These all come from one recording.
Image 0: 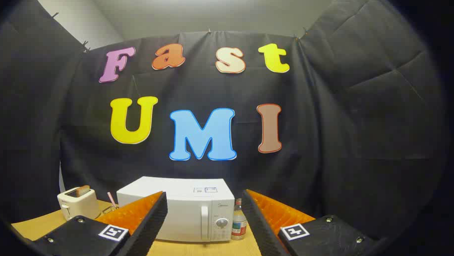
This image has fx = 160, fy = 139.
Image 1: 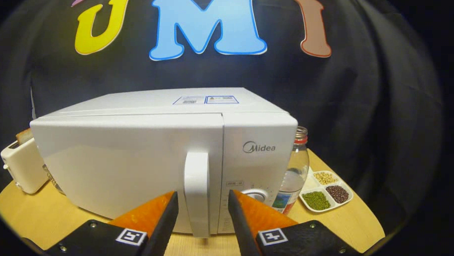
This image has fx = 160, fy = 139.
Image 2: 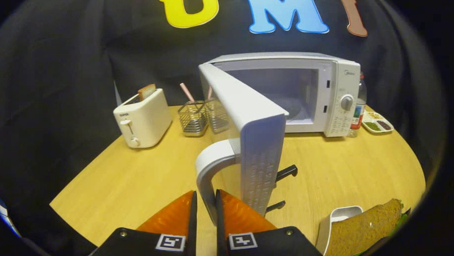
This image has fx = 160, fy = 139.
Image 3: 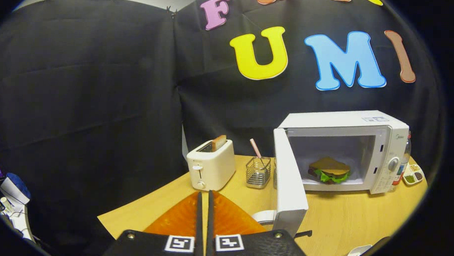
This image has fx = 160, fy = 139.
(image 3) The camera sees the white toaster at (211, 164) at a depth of 51 cm.
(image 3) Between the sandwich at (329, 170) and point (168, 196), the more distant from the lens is point (168, 196).
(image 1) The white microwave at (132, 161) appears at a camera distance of 13 cm.
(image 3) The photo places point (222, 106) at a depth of 91 cm.
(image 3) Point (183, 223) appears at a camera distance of 9 cm.
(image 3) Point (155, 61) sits 90 cm from the camera.
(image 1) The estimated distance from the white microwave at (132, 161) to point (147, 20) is 53 cm.
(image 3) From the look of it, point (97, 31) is 55 cm from the camera.
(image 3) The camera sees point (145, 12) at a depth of 78 cm.
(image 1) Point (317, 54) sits 43 cm from the camera.
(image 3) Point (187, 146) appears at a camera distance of 111 cm.
